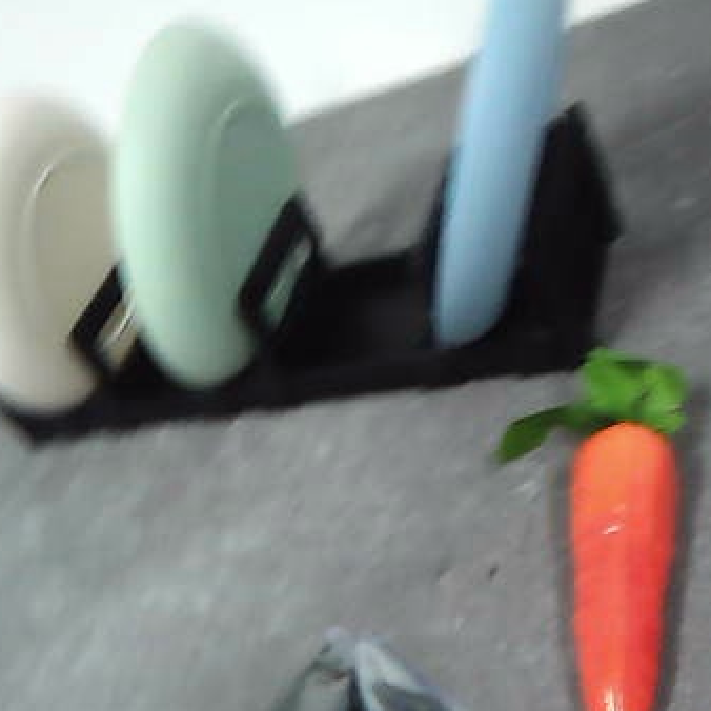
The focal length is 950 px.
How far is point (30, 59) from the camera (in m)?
0.847
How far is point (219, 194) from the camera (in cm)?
46.7
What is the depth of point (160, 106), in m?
0.420
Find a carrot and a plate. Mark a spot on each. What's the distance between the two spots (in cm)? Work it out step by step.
Carrot: at (625, 474), depth ≈ 36.6 cm
Plate: at (205, 169), depth ≈ 45.0 cm
Offset across the image ≈ 22.8 cm
Depth offset = 45.0 - 36.6 = 8.4 cm
Total distance = sqrt(offset across the image^2 + depth offset^2) = sqrt(22.8^2 + 8.4^2) = 24.3 cm
